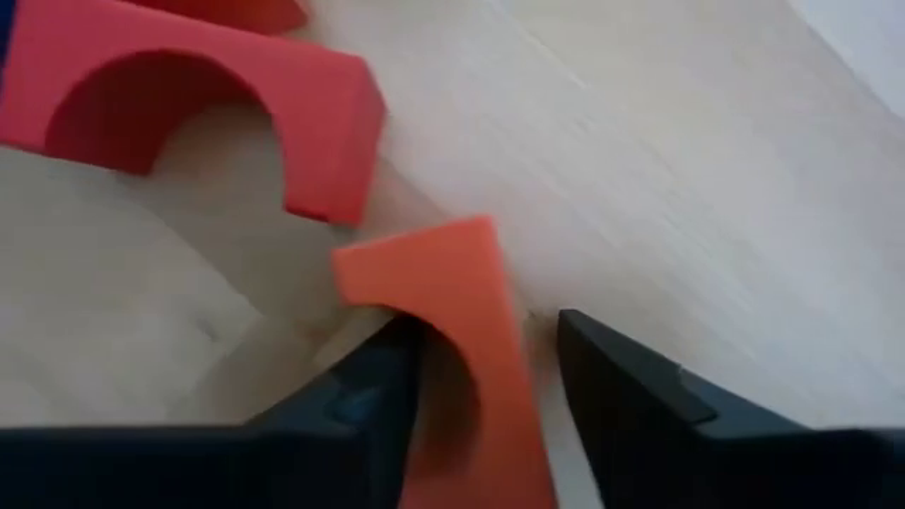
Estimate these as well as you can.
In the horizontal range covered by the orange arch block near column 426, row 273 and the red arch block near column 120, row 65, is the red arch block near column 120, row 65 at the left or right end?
left
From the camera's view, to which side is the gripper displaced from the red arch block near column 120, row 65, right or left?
right
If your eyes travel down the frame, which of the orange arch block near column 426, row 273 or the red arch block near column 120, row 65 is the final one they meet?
the orange arch block
